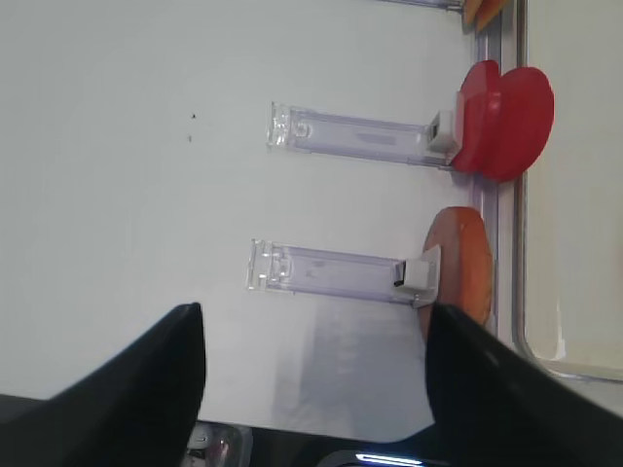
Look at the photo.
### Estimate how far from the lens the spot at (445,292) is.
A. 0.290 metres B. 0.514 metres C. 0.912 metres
A.

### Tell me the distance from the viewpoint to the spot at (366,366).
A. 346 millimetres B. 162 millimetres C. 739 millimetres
A.

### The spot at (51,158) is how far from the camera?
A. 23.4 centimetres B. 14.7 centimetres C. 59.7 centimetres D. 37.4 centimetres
D.

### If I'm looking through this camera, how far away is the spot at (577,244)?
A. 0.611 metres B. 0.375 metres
B.

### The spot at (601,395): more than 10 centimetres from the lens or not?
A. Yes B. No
A.

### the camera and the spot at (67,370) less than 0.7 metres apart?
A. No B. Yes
B.

